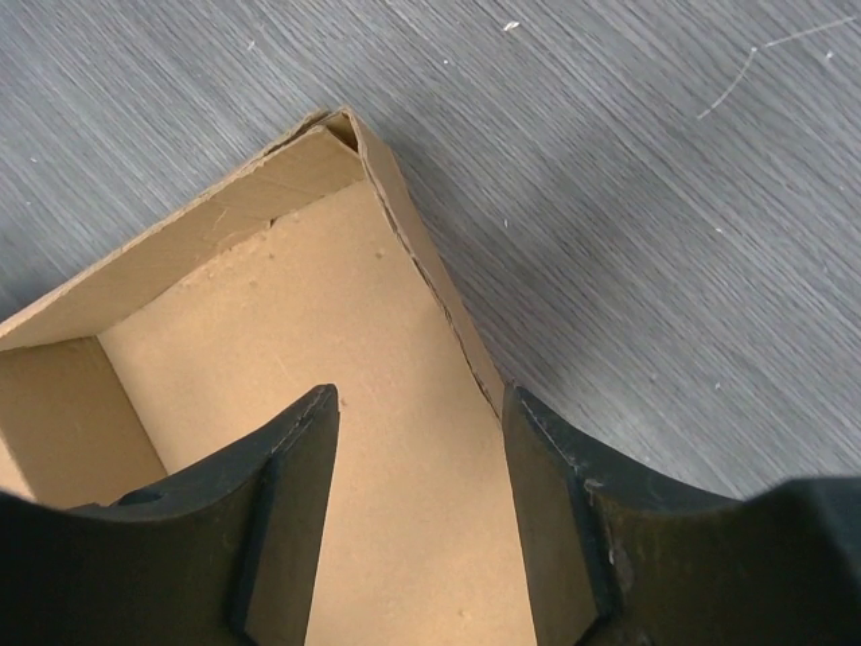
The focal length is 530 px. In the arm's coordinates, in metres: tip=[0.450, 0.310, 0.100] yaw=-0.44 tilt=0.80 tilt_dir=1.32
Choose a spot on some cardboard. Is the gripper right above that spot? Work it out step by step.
Cardboard: at (297, 279)
Going straight down, the gripper lands at: (454, 354)
Gap right in the picture: about -0.072 m
Gap up in the picture: about 0.033 m
Picture right, in the arm's axes = (cos(yaw), sin(yaw)) = (cos(-0.44), sin(-0.44)) = (0.905, -0.426)
Picture up, in the arm's axes = (-sin(yaw), cos(yaw)) = (0.426, 0.905)
Move = gap right * picture right + gap up * picture up = -0.072 * (0.905, -0.426) + 0.033 * (0.426, 0.905) = (-0.051, 0.061) m
New position = tip + move = (0.450, 0.310) + (-0.051, 0.061) = (0.399, 0.371) m
Length of the move = sqrt((-0.051)^2 + 0.061^2) = 0.080 m
Lined up (within 0.02 m)? 0.080 >= 0.02, so no
